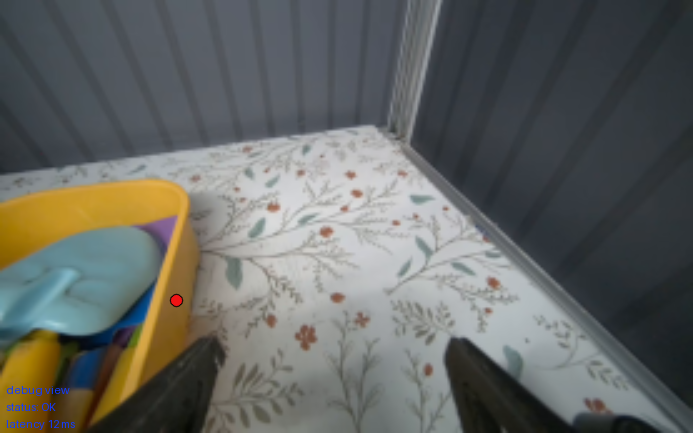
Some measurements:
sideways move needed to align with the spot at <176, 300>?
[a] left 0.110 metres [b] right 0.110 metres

a

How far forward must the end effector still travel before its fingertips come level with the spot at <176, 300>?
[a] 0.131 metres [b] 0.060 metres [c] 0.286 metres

b

